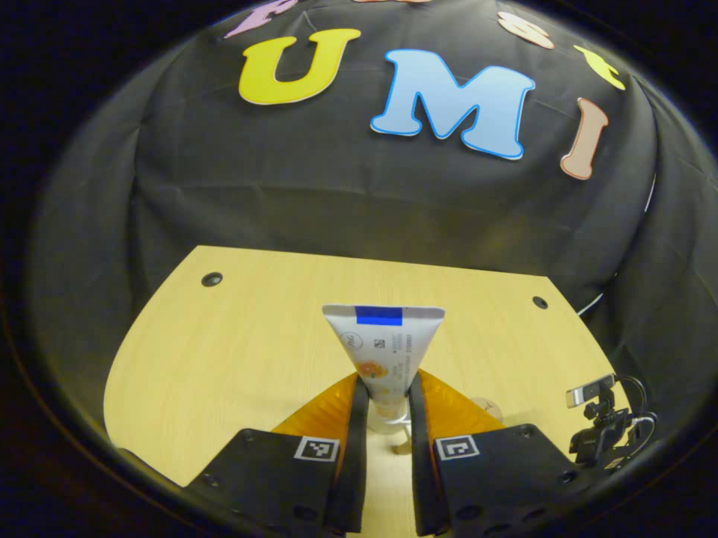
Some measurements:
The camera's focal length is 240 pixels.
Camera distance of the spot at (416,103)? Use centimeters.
42.8cm
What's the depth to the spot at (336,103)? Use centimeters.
44.3cm
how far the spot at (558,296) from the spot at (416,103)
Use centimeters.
78.6cm
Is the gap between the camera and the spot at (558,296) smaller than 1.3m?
yes
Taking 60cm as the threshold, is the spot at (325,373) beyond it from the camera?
no
